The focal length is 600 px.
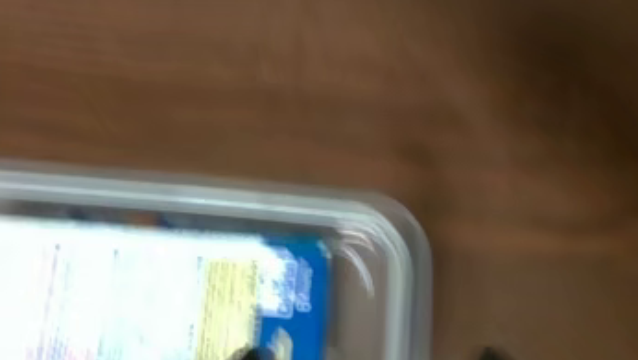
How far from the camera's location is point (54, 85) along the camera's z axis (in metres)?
0.33

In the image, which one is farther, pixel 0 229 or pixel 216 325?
pixel 0 229

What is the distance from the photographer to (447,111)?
303 millimetres

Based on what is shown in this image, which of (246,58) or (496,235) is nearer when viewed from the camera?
(496,235)

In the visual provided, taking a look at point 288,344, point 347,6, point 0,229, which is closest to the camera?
point 288,344

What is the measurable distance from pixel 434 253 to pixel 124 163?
165 millimetres

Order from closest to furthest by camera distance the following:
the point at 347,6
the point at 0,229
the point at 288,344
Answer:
the point at 288,344, the point at 0,229, the point at 347,6

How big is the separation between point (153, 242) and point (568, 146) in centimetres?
20.6

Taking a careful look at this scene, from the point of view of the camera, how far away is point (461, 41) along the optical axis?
0.31m

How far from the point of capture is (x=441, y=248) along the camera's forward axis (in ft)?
0.97

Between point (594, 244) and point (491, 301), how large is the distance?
0.06 meters

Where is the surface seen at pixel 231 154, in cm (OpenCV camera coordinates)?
(-4.4, -1.3, 31.2)

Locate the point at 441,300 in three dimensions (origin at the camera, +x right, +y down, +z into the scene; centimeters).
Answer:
(6.1, 5.9, 29.3)

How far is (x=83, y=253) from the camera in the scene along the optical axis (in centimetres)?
27.7

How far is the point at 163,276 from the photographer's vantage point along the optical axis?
272 mm

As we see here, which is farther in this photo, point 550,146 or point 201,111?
point 201,111

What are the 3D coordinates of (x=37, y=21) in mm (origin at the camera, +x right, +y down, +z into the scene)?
(-149, -85, 331)

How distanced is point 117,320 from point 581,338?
21.8cm

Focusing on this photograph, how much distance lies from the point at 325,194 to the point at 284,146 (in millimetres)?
32

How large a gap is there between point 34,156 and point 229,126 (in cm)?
10.3

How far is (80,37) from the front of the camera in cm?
32.8

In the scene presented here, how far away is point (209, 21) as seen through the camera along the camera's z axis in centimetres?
32.2

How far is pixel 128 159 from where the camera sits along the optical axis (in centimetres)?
31.7
